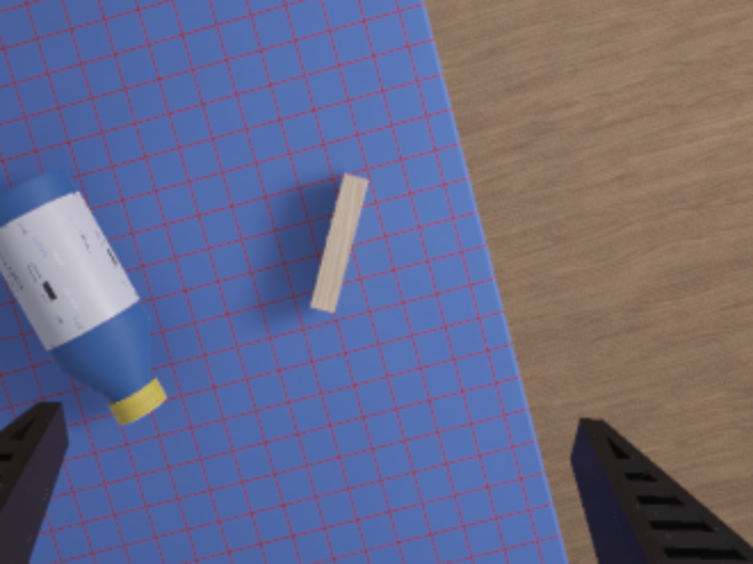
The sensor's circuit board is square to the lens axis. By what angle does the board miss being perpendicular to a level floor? 79 deg
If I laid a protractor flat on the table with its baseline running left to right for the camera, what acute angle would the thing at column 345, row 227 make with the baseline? 75 deg
